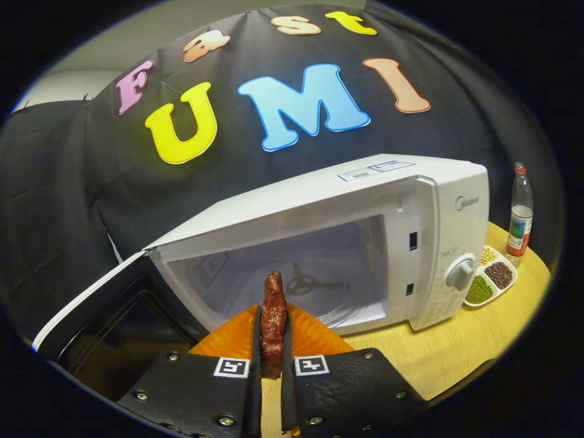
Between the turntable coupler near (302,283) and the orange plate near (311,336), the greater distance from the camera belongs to the turntable coupler.
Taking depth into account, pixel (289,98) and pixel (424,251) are 58.4 cm apart.
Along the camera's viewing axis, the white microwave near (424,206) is 13.3 cm out.
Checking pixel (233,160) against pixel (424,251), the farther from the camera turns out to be pixel (233,160).
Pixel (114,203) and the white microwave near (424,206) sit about 95.6 cm from each other.
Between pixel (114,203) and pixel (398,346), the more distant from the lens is pixel (114,203).
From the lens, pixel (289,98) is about 50.2 cm away.
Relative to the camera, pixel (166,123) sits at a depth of 53.9 cm.
